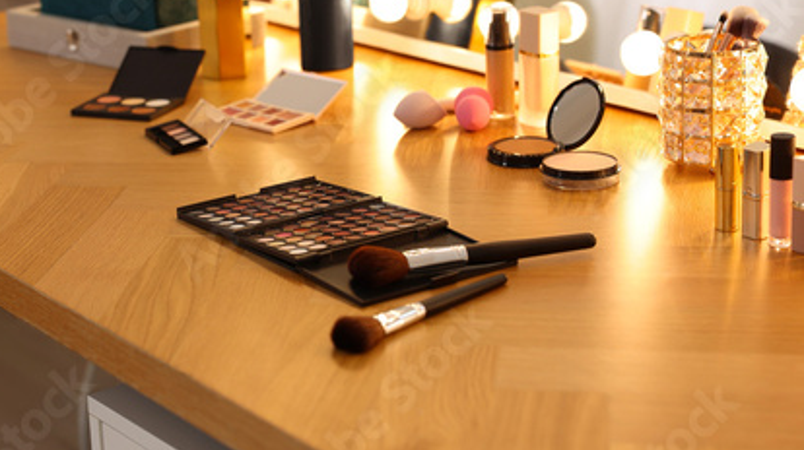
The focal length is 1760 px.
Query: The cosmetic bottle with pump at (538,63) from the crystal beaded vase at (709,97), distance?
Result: 0.7 ft
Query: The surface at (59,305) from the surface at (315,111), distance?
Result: 1.6 ft
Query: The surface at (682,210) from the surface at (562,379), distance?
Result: 1.1 ft
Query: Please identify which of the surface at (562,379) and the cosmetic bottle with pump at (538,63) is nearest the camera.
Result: the surface at (562,379)
